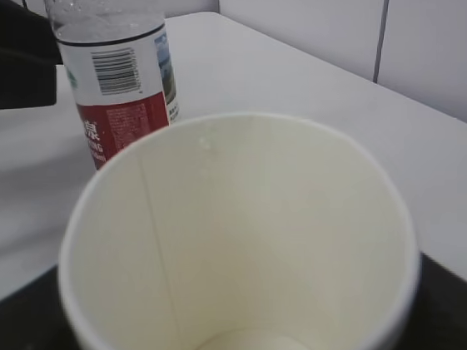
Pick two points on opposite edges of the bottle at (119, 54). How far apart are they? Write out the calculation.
Actual size ≈ 6.0 cm
Edge pixels: (65, 65), (168, 45)
Size in pixels = √((168 - 65)² + (65 - 45)²) = 105 px
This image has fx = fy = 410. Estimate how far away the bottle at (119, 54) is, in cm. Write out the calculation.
Depth = focal length × actual size / size in pixels = 410 × 6.0 / 105 = 23.4 cm
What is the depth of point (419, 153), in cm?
33.1
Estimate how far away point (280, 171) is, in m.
0.12
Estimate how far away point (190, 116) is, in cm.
42.3
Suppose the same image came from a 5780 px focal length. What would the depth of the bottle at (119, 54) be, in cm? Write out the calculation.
Depth = focal length × actual size / size in pixels = 5780 × 6.0 / 105 = 330.3 cm
